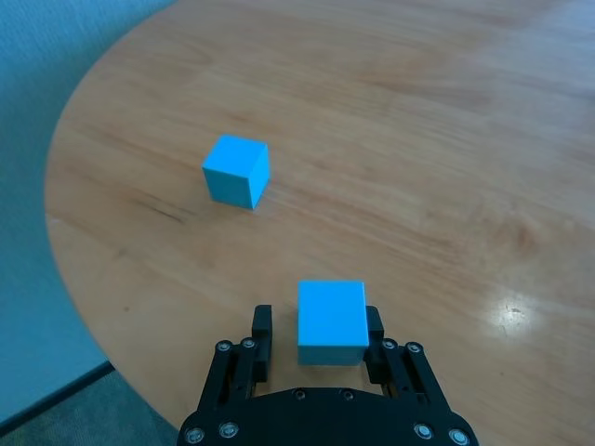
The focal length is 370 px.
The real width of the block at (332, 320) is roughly 2.9 cm.
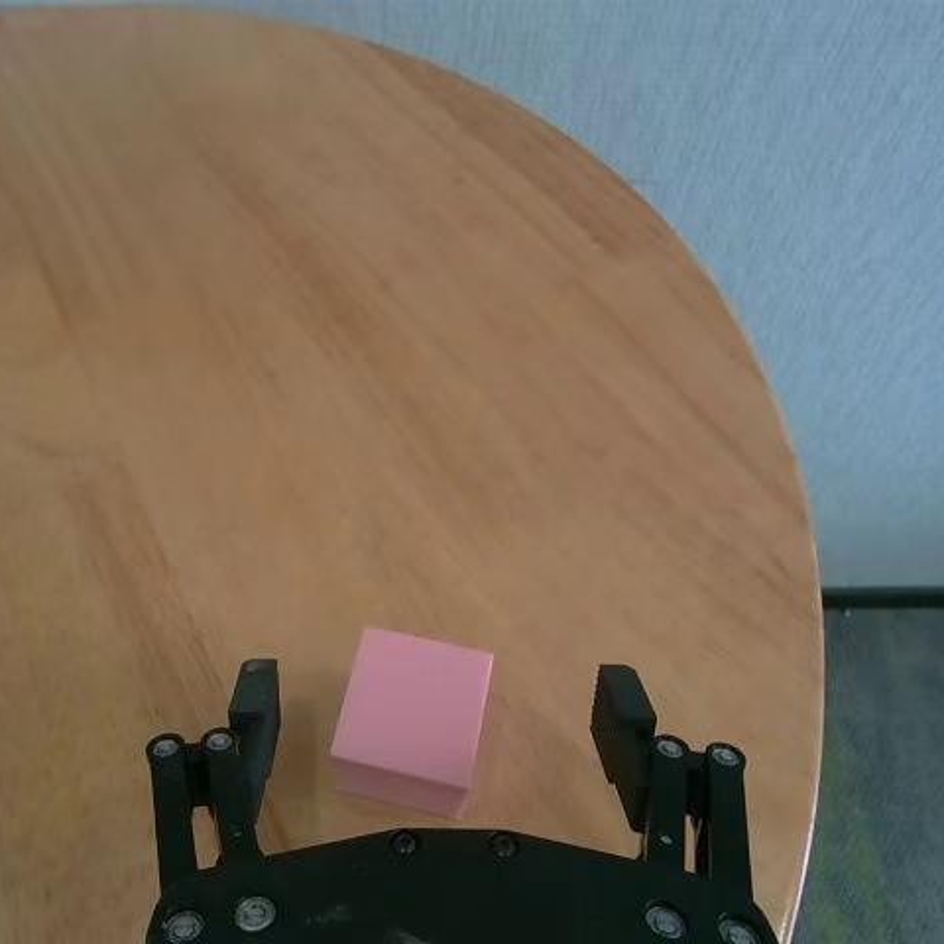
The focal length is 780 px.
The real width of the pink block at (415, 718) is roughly 3.0 cm.
